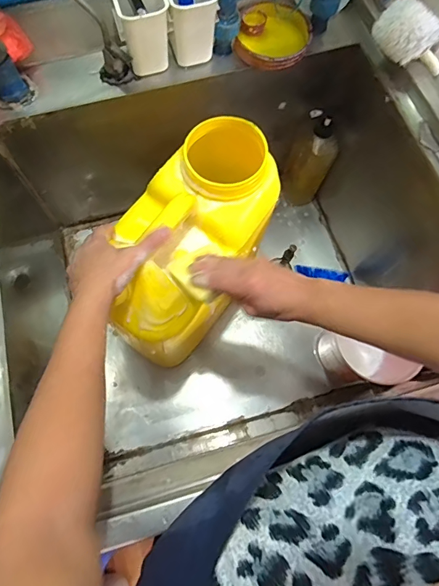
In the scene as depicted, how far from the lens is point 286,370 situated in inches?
35.80

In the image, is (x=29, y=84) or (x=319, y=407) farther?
(x=319, y=407)

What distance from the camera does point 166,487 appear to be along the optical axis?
460 mm

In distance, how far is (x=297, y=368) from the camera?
909 millimetres

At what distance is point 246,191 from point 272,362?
0.478 metres

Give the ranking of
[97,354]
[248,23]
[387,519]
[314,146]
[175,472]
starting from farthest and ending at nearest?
[314,146] > [248,23] > [175,472] > [97,354] > [387,519]

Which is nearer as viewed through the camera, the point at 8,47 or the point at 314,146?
the point at 8,47

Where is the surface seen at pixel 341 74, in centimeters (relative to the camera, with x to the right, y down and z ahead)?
(22.0, -39.6, 71.4)

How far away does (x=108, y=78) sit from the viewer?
23.64 inches

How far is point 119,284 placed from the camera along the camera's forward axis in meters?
0.440

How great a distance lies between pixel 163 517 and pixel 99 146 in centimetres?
83.0

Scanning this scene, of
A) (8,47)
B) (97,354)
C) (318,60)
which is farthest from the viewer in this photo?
(318,60)

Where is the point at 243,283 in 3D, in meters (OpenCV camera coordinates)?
(0.026, -0.013, 0.465)

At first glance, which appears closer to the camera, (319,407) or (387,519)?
(387,519)

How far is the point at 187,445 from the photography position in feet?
2.792

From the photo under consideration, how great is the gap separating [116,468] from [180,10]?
79.0 centimetres

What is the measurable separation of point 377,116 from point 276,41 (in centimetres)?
24.4

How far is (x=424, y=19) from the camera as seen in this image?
21.76 inches

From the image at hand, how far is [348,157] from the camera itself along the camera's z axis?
0.872 m

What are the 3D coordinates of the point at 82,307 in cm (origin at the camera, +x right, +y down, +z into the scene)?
(-13.9, 1.3, 40.7)

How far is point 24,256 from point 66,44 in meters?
0.571

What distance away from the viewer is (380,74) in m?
0.639

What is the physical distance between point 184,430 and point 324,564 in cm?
67.2
